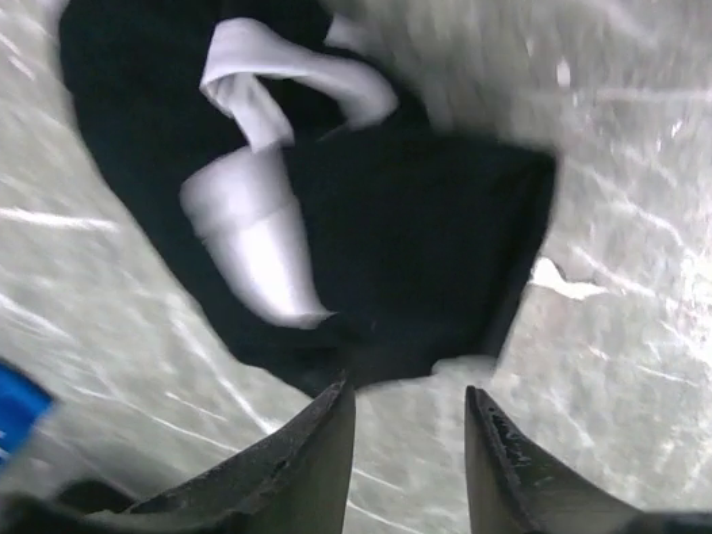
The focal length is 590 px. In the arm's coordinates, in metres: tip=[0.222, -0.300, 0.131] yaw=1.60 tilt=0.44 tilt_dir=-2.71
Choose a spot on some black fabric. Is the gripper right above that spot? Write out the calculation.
Black fabric: pixel (424, 202)
Going straight down, the gripper lands at: (470, 245)
Offset right in the image ≈ -0.011 m
Offset up in the image ≈ 0.029 m
Image right, in the arm's axes = (cos(yaw), sin(yaw)) = (cos(1.60), sin(1.60)) = (-0.029, 1.000)
Image up, in the arm's axes = (-sin(yaw), cos(yaw)) = (-1.000, -0.029)
Move = offset right × image right + offset up × image up = -0.011 × (-0.029, 1.000) + 0.029 × (-1.000, -0.029) = (-0.029, -0.012) m
Goal = tip + move = (0.222, -0.300) + (-0.029, -0.012) = (0.193, -0.312) m
Distance to move = √((-0.029)² + (-0.012)²) = 0.031 m
Lined up (within 0.02 m)? 0.031 ≥ 0.02, so no
